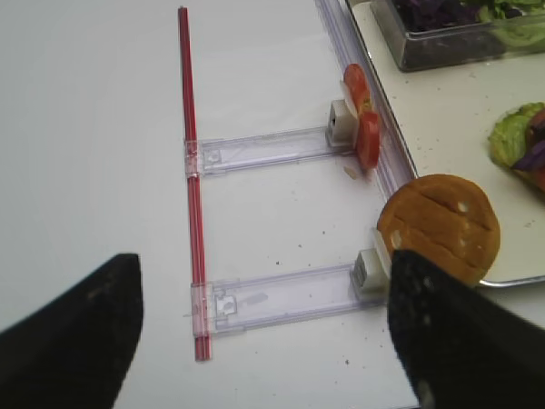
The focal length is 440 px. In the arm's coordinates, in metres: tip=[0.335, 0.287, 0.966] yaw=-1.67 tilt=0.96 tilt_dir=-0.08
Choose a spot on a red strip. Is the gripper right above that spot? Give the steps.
Red strip: at (193, 187)
Spot straight below the gripper: (269, 397)
Offset right in the image ≈ -0.065 m
Offset up in the image ≈ 0.167 m
Image right, in the arm's axes = (cos(yaw), sin(yaw)) = (cos(-1.67), sin(-1.67)) = (-0.099, -0.995)
Image up, in the arm's axes = (-sin(yaw), cos(yaw)) = (0.995, -0.099)
Move = offset right × image right + offset up × image up = -0.065 × (-0.099, -0.995) + 0.167 × (0.995, -0.099) = (0.173, 0.048) m
Target = tip + move = (0.335, 0.287) + (0.173, 0.048) = (0.508, 0.335) m
Length of the move = √(0.173² + 0.048²) = 0.180 m
Lined up (within 0.02 m)? 0.180 ≥ 0.02, so no
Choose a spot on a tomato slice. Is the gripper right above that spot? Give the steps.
Tomato slice: at (369, 130)
Spot straight below the gripper: (269, 397)
Offset right in the image ≈ 0.080 m
Offset up in the image ≈ 0.180 m
Image right, in the arm's axes = (cos(yaw), sin(yaw)) = (cos(-1.67), sin(-1.67)) = (-0.099, -0.995)
Image up, in the arm's axes = (-sin(yaw), cos(yaw)) = (0.995, -0.099)
Move = offset right × image right + offset up × image up = 0.080 × (-0.099, -0.995) + 0.180 × (0.995, -0.099) = (0.171, -0.097) m
Target = tip + move = (0.335, 0.287) + (0.171, -0.097) = (0.506, 0.190) m
Length of the move = √(0.171² + (-0.097)²) = 0.197 m
Lined up (within 0.02 m)? 0.197 ≥ 0.02, so no
